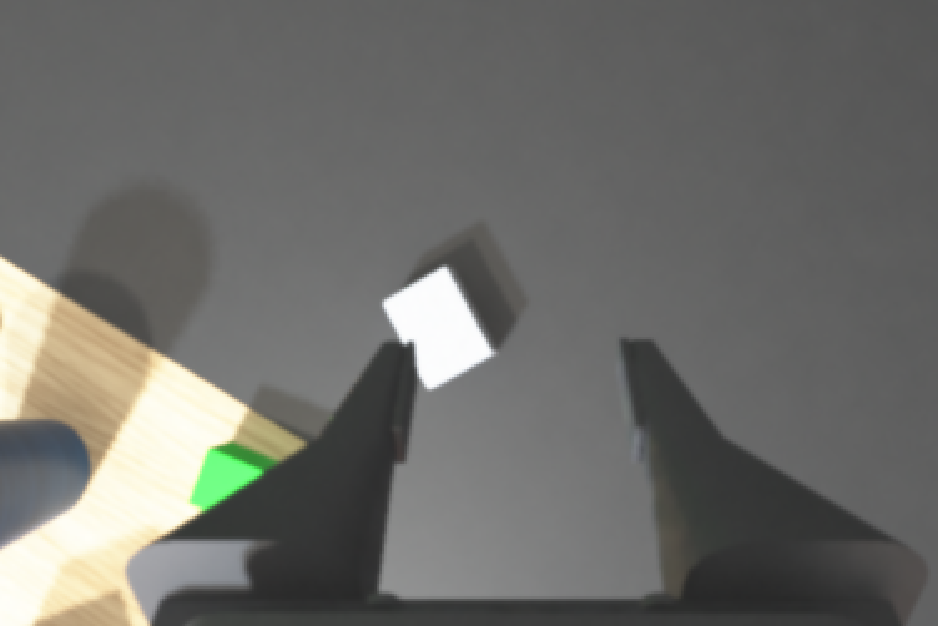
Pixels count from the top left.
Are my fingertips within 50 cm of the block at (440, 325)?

yes

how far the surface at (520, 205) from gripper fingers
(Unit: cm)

22.0

